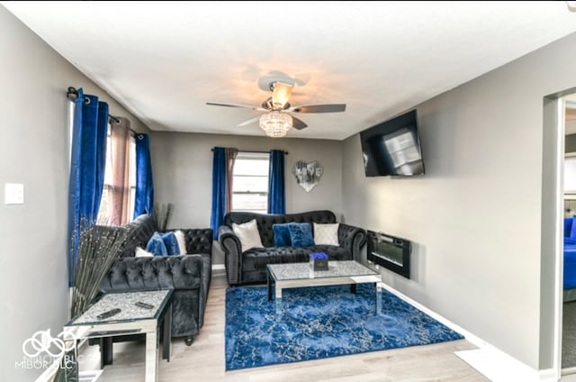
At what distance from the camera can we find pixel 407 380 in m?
2.02

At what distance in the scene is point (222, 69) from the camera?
7.62 feet

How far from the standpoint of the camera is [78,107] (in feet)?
7.21

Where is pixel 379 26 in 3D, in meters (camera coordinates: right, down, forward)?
(0.56, -1.01, 1.71)

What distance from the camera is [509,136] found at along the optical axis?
7.30 feet

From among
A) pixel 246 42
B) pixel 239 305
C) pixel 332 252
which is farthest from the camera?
pixel 332 252

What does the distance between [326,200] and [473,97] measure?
126 inches

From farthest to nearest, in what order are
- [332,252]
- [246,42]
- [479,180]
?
[332,252]
[479,180]
[246,42]

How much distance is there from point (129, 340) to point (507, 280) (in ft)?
10.0

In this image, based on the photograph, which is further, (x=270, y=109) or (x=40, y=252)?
(x=270, y=109)

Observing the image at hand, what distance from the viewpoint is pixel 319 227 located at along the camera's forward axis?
4680 millimetres

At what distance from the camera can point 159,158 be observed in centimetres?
470

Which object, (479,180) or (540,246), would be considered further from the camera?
(479,180)

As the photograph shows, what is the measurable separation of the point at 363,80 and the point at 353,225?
2.92 meters

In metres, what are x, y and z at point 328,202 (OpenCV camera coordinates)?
(0.80, 0.22, 5.42)

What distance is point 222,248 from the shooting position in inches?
153

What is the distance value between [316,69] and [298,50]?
1.15 feet

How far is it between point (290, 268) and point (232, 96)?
2024 mm

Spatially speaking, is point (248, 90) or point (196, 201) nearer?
point (248, 90)

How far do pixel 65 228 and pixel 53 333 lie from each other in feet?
2.52

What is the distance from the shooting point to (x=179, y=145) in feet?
15.7

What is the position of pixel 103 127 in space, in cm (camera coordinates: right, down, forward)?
(-169, -58, 253)

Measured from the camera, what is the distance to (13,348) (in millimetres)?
1656
